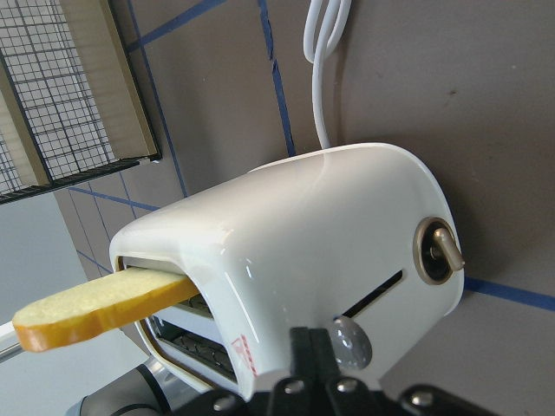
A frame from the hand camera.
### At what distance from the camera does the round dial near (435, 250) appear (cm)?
23 cm

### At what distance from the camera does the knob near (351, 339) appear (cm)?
16 cm

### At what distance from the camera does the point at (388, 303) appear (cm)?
21 cm

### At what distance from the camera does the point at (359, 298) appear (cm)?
20 cm

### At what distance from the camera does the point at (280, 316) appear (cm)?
17 cm

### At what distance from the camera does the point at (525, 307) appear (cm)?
25 cm

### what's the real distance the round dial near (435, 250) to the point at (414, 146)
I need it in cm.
8 cm

